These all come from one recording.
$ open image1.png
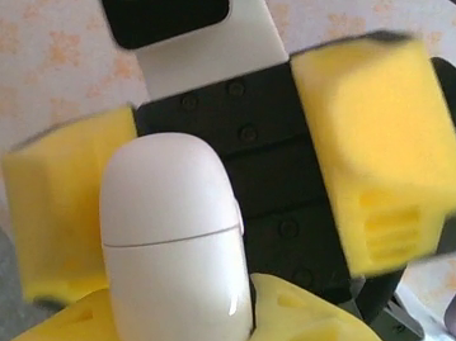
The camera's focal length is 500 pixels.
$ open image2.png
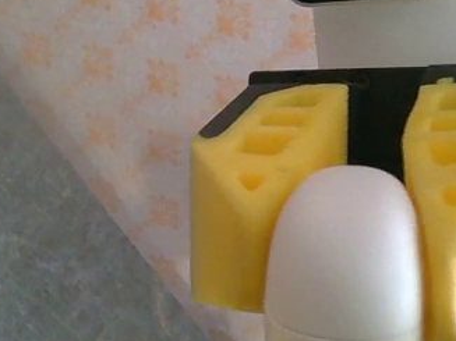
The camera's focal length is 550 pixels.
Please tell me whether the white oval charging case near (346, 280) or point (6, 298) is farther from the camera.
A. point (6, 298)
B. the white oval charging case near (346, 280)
A

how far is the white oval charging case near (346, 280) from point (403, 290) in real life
0.8 cm

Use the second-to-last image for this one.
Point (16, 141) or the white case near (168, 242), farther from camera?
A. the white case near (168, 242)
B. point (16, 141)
B

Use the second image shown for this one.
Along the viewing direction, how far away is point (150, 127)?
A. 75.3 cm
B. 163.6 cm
A

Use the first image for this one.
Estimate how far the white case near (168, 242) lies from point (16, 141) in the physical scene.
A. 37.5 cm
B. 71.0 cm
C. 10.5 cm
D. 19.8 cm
B

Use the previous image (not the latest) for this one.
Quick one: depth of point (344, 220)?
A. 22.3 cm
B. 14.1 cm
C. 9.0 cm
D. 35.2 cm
C

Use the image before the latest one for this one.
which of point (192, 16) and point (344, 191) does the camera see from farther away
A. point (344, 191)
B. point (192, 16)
B

